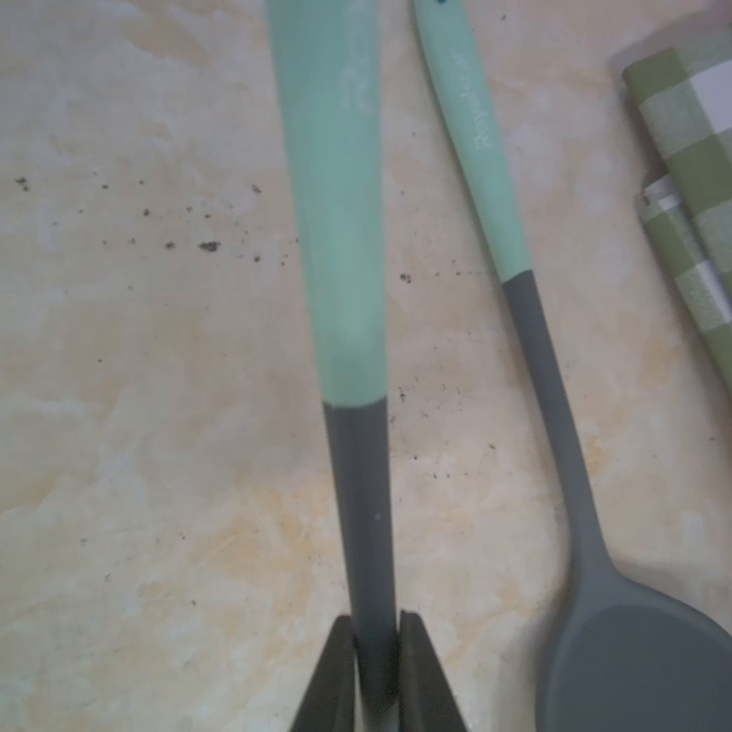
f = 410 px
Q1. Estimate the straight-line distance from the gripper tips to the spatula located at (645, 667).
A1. 12.5cm.

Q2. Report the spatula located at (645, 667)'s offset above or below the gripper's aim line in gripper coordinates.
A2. 6.8cm down.

